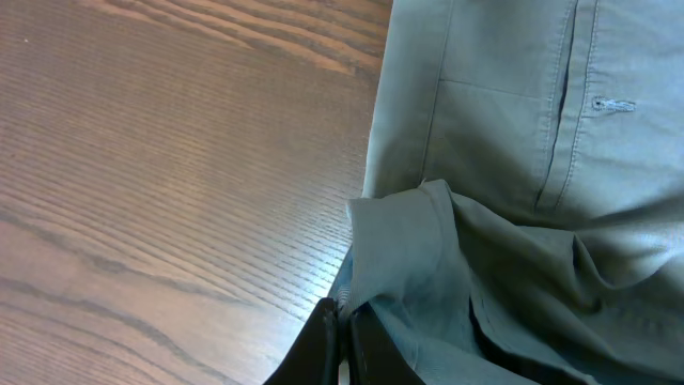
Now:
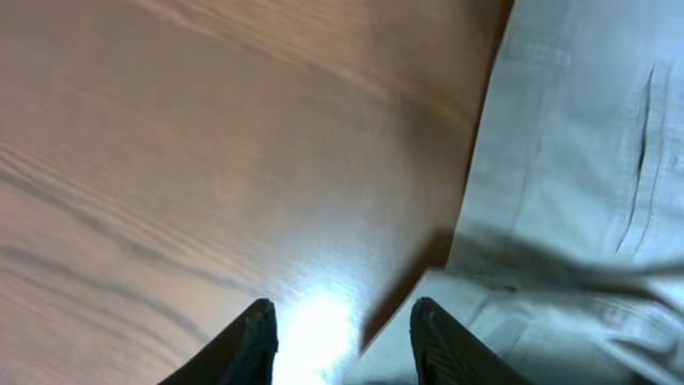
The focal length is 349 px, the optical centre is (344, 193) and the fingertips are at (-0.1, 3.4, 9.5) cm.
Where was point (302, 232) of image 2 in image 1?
[264, 228]
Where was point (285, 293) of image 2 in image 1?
[254, 294]
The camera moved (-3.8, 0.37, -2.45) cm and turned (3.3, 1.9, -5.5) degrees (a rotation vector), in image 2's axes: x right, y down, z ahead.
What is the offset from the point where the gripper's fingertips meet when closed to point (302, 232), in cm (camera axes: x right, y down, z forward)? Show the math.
Same point in image 1: (264, 228)
Lens distortion: small
With the camera's turn undone = (264, 228) rotated by (-3.3, -1.9, 5.5) degrees = (247, 240)
Shift in x = 247 - 302 = -55 px
Pixels from centre = 247 - 344 = -97 px
Depth = (focal length · move right - pixels from centre · move ahead) / shift = (349 · (-3.8) - (-97) · (-2.45)) / (-55) = (-1326.2 - 237.65) / (-55) = -1563.85 / (-55) = 28.4 cm
Right of the camera = (x - centre x) · depth / focal length = (302 - 344) · 28.4 / 349 = -3.4 cm
Down from the camera = (y - centre y) · depth / focal length = (232 - 193) · 28.4 / 349 = 3.2 cm
From the fingertips = (right, down, depth) - fingertips = (-3.4, 3.2, 28.4) - (-0.1, 3.4, 9.5) = (-3.3, -0.2, 18.9) cm
If I closed now, would that point be between the fingertips? no
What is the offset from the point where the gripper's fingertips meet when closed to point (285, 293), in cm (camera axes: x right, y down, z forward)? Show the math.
Same point in image 1: (254, 294)
Lens distortion: small
With the camera's turn undone = (254, 294) rotated by (-3.3, -1.9, 5.5) degrees = (229, 307)
Shift in x = 229 - 285 = -56 px
Pixels from centre = 229 - 344 = -115 px
Depth = (focal length · move right - pixels from centre · move ahead) / shift = (349 · (-3.8) - (-115) · (-2.45)) / (-56) = (-1326.2 - 281.75) / (-56) = -1607.95 / (-56) = 28.7 cm
Right of the camera = (x - centre x) · depth / focal length = (285 - 344) · 28.7 / 349 = -4.9 cm
Down from the camera = (y - centre y) · depth / focal length = (293 - 193) · 28.7 / 349 = 8.2 cm
From the fingertips = (right, down, depth) - fingertips = (-4.9, 8.2, 28.7) - (-0.1, 3.4, 9.5) = (-4.8, 4.8, 19.2) cm
If I closed now, would that point be between the fingertips? no
